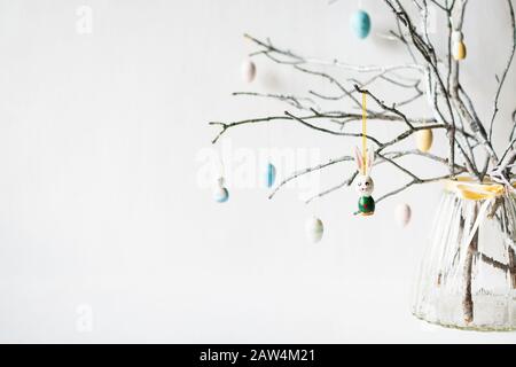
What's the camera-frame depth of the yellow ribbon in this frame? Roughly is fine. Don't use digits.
One hundred twenty-seven centimetres.
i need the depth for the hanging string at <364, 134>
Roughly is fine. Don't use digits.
One hundred twenty-four centimetres.
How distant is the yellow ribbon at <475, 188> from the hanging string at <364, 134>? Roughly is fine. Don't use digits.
Fifteen centimetres.
